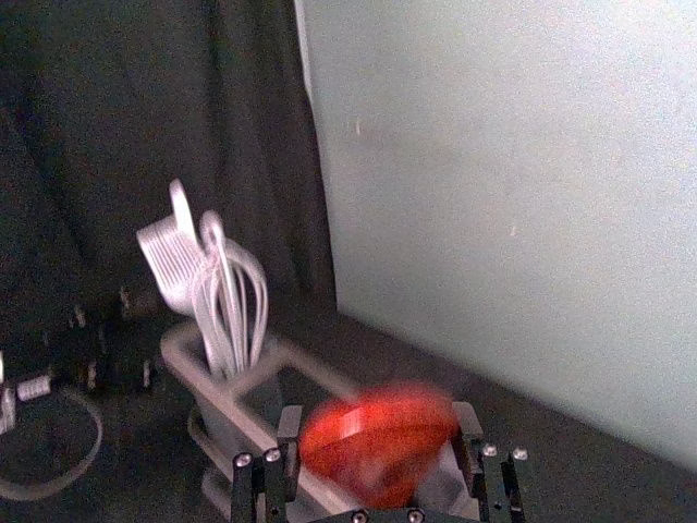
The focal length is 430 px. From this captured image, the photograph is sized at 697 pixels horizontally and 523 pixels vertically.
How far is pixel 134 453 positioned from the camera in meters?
0.419

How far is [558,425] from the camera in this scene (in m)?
0.416

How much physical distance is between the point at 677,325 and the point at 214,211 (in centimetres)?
82.4

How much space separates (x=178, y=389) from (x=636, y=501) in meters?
0.456

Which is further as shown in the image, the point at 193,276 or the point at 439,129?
the point at 439,129

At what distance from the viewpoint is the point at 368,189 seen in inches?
34.51

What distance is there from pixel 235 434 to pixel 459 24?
623 mm

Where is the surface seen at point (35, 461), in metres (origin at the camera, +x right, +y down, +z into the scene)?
(-0.310, 0.197, 0.421)

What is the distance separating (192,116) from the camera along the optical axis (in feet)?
2.566

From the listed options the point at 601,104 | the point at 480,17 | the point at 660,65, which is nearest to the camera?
the point at 660,65

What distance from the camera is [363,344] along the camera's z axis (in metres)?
0.543

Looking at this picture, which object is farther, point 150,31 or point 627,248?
point 150,31

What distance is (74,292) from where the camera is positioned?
0.718 metres

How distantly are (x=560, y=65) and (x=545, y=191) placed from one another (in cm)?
17.5

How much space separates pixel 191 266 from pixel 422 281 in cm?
66.6

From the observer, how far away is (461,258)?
0.800 metres

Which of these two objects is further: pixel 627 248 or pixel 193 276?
pixel 627 248

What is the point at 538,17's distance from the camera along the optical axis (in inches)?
22.01

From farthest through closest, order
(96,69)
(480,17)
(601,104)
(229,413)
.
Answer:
(96,69)
(480,17)
(601,104)
(229,413)

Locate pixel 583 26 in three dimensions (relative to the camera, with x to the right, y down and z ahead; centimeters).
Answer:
(29.5, -29.6, 53.2)

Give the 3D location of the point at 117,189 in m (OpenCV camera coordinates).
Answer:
(-0.410, -0.131, 0.758)

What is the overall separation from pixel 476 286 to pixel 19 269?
2.589ft

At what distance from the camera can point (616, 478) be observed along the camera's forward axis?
36.3cm
